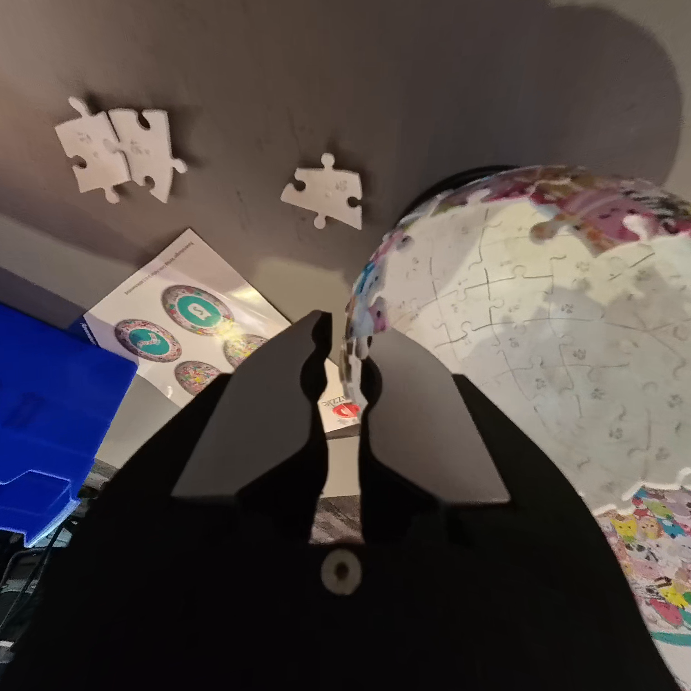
the spot at (x=479, y=286) vs the spot at (x=12, y=571) nearer = spot at (x=479, y=286)
deeper object, the spot at (x=289, y=248) vs the spot at (x=189, y=148) = spot at (x=289, y=248)
farther one between the spot at (x=458, y=0) and the spot at (x=344, y=403) = spot at (x=344, y=403)
the spot at (x=205, y=277) distance to camera (millimetres) = 194
